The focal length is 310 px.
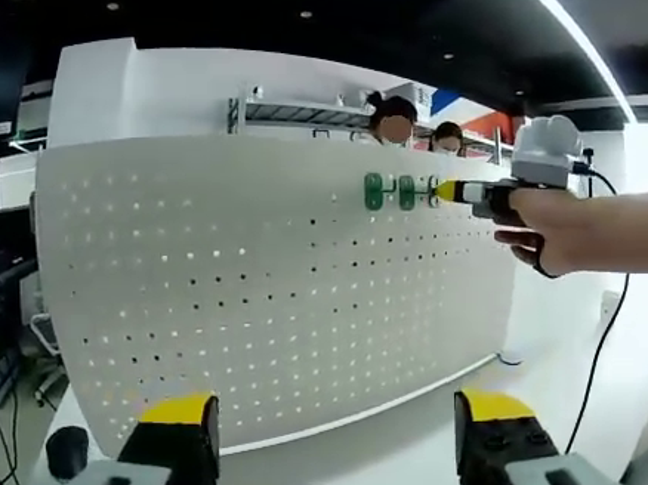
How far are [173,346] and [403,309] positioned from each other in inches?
11.35

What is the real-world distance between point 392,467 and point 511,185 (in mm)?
345

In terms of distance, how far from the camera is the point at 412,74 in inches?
127.55

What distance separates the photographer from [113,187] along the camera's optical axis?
240mm

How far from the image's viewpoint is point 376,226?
0.37m

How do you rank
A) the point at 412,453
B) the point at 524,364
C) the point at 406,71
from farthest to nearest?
the point at 406,71 → the point at 524,364 → the point at 412,453

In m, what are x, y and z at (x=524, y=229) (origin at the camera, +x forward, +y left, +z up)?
(0.328, -0.246, 0.017)

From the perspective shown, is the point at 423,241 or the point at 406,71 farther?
the point at 406,71

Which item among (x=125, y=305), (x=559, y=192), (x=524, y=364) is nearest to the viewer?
(x=559, y=192)

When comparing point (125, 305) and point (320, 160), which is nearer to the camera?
point (125, 305)

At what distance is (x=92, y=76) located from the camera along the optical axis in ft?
5.88

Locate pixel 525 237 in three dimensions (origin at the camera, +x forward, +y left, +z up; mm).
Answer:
(304, -230, 7)

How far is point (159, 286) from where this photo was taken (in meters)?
0.27

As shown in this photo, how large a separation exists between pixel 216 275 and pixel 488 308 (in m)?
0.46

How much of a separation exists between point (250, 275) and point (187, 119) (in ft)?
8.78

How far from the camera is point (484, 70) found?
3072mm

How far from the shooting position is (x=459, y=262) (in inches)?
17.46

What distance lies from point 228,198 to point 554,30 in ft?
12.15

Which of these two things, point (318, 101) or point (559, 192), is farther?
point (318, 101)

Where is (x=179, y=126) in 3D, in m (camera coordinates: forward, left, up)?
(2.427, 1.278, 1.030)

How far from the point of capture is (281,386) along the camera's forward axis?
342 mm

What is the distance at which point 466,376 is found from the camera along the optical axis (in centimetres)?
48.4

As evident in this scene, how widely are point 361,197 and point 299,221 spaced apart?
0.08 metres
